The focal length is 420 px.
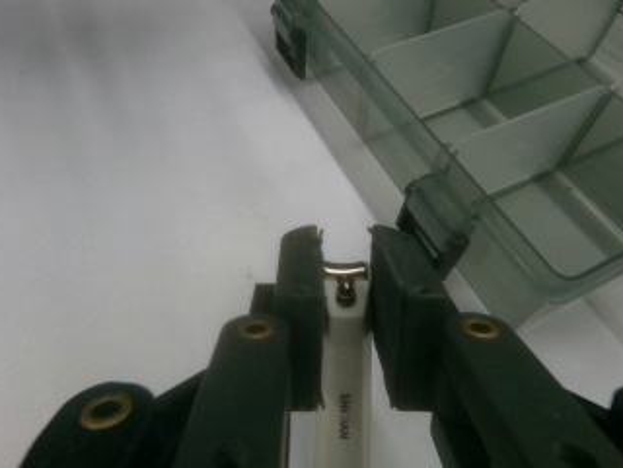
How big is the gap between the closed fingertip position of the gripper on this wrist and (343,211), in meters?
0.055

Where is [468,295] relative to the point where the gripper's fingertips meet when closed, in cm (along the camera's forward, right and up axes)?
(3.1, 4.5, -1.4)

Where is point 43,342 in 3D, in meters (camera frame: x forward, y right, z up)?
(0.140, -0.090, -0.036)

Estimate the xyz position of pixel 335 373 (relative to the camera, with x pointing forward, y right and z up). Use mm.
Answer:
(88, 5, -29)

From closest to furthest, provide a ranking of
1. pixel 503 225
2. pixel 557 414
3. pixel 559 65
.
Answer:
pixel 557 414
pixel 503 225
pixel 559 65

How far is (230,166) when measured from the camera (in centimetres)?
17.8

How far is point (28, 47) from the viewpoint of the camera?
0.225 meters

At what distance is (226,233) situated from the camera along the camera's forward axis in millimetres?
161

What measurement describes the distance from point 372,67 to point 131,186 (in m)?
0.106

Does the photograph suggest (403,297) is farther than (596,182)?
No

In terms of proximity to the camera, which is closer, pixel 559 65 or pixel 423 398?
pixel 423 398

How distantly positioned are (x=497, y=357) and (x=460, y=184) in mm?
68

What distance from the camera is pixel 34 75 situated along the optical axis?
21.2 centimetres

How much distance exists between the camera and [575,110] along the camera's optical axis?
0.453ft

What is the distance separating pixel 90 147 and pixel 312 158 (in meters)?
0.099

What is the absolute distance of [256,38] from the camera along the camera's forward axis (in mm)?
225

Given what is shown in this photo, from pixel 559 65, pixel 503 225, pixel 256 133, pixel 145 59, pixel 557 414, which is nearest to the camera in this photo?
pixel 557 414

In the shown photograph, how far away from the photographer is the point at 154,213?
6.54 inches

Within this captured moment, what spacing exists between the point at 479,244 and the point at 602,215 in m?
0.071

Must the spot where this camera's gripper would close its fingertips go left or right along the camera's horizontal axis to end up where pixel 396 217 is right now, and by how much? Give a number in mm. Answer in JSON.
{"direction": "right", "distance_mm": 25}

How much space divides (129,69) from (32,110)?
0.050 metres

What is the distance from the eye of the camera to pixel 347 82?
0.550 ft

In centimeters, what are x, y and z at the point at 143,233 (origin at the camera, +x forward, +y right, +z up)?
(16.1, -6.5, 0.0)

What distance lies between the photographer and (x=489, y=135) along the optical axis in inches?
4.98

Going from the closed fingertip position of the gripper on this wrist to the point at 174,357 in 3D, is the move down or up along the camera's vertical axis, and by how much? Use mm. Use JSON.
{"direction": "down", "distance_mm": 33}

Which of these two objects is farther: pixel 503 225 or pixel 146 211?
pixel 146 211

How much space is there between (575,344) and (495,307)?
0.029 metres
